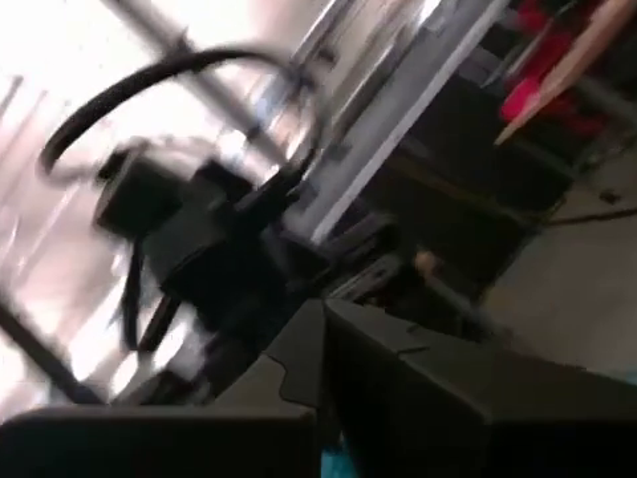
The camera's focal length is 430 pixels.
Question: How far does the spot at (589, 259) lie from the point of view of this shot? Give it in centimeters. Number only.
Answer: 316

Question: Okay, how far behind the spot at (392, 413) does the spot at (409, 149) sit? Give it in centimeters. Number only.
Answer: 475

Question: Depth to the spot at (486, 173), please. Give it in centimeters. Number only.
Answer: 456

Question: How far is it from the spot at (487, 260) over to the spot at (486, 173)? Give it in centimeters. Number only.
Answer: 90

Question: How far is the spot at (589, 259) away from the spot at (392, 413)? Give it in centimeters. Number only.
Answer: 361

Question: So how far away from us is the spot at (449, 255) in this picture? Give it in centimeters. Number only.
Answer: 467

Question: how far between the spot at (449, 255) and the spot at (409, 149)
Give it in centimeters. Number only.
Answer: 123

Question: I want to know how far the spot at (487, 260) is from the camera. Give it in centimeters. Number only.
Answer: 456

